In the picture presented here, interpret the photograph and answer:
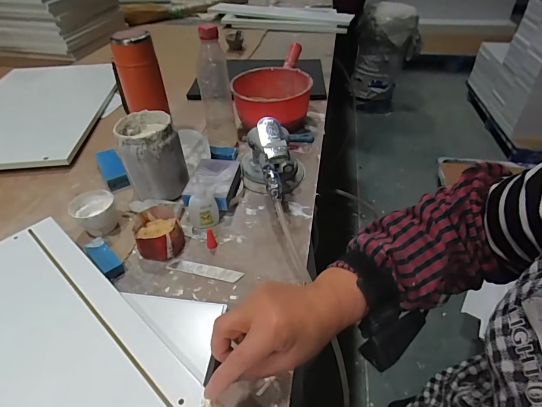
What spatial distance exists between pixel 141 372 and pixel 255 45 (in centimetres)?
115.4

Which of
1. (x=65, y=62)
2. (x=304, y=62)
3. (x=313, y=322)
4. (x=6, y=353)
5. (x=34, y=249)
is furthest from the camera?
(x=65, y=62)

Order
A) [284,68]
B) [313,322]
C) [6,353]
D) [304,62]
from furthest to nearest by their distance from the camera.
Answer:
[304,62] → [284,68] → [6,353] → [313,322]

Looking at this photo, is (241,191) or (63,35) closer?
(241,191)

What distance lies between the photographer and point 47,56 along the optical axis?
116.7 centimetres

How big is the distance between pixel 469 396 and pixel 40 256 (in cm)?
51.0

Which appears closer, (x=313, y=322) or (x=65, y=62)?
(x=313, y=322)

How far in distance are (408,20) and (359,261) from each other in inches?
95.71

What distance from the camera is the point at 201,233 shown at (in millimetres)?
524

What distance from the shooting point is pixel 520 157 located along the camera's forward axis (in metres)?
1.969

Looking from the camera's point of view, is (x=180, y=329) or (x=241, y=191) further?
(x=241, y=191)

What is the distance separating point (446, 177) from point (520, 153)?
57.7 cm

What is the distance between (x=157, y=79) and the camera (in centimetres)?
62.9

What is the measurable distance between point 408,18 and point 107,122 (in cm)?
220.0

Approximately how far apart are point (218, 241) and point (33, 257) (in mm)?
234

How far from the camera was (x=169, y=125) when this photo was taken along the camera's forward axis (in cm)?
52.1

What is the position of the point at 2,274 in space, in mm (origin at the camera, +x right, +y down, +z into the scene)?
(-324, 86, 422)

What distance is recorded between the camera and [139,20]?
1.443 m

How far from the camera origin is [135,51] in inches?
22.51

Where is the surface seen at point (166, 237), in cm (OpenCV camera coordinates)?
(-13.8, 4.5, 46.1)

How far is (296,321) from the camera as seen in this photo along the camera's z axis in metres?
0.293

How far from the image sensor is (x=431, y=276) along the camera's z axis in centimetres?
33.9

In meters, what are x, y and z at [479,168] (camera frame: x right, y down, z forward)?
(0.215, -0.035, 0.360)
